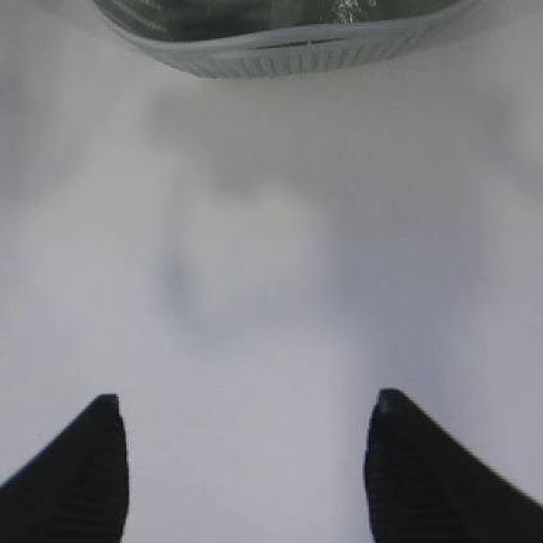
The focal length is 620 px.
Prompt: In the wrist-mounted camera's picture, how far above or below the tool's aim does the green basket at x=284, y=48 appear? Reply in plain English.
Response: Estimate: 5.7 cm up.

Prompt: What is the depth gap between the gripper fingertips and the green basket at x=284, y=48, along the approach direction only? Reply in plain English.
Response: 12.9 cm or so.

Prompt: Sideways adjustment for the green basket at x=284, y=48? Reply in plain English.
Response: It comes to 1.7 cm to the right.

